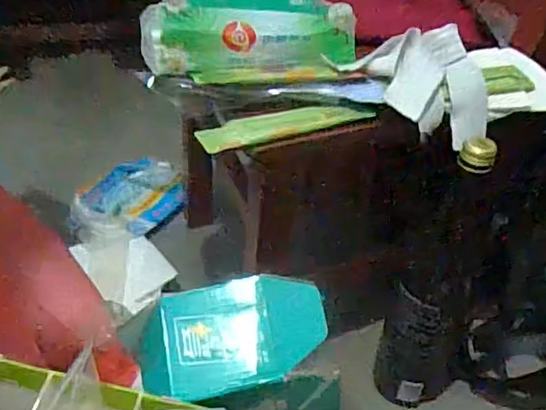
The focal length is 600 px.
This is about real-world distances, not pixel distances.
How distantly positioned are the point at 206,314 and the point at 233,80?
19.0 centimetres

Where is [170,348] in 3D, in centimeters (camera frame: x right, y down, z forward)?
(-8.0, 11.2, 46.8)

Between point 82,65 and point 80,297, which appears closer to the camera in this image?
point 80,297

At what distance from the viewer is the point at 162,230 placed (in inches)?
32.06

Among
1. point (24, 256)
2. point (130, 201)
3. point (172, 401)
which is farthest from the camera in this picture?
point (130, 201)

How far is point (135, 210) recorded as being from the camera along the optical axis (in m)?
0.827

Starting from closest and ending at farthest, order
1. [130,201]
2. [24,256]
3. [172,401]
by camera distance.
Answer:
[172,401] < [24,256] < [130,201]

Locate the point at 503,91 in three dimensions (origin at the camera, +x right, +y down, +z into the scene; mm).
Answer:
(210, -103, 536)

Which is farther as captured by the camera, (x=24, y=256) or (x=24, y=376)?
(x=24, y=256)

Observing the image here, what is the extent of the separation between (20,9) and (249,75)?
83.5 cm

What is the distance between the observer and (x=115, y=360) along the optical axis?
579 millimetres

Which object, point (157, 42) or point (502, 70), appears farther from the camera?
point (502, 70)

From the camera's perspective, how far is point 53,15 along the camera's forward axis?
3.788 feet

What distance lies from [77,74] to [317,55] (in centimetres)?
84.9

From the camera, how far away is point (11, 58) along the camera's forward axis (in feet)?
3.792

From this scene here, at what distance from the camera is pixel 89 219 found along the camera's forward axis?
0.802 m

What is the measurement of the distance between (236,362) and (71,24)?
3.032 feet

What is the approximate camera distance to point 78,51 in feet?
3.913

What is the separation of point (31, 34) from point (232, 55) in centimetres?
82.5

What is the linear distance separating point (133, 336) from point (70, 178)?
82.6cm

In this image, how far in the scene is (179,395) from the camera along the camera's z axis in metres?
0.454

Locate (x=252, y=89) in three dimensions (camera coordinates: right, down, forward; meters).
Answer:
(-0.017, -0.095, 0.487)

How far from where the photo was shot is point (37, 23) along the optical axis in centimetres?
115.1
